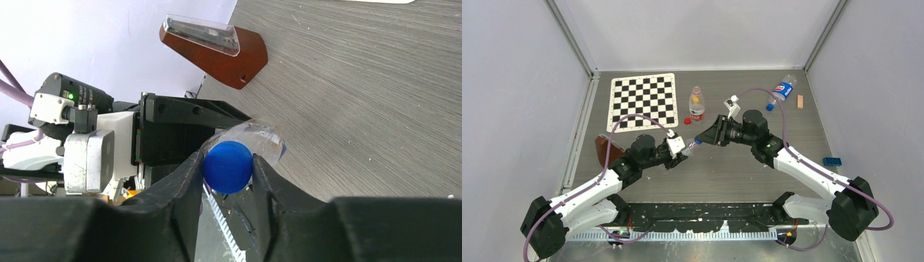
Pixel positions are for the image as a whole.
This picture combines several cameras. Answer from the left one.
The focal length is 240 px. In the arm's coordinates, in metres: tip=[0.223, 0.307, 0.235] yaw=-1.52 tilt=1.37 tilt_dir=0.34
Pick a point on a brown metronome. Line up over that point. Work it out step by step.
Brown metronome: pixel (229, 57)
Spot straight below the gripper: (382, 183)
Error right in the image ≈ -0.188 m
Error up in the image ≈ 0.249 m
Image right, in the arm's axes = (cos(yaw), sin(yaw)) = (cos(-1.52), sin(-1.52)) = (0.051, -0.999)
Image up, in the arm's axes = (-sin(yaw), cos(yaw)) = (0.999, 0.051)
Move = error right * image right + error up * image up = -0.188 * (0.051, -0.999) + 0.249 * (0.999, 0.051) = (0.239, 0.201) m
Target = tip + move = (0.223, 0.307) + (0.239, 0.201) = (0.462, 0.508) m
Distance to move = sqrt(0.239^2 + 0.201^2) = 0.312 m
Lined up before the move (within 0.02 m)? 0.312 >= 0.02, so no
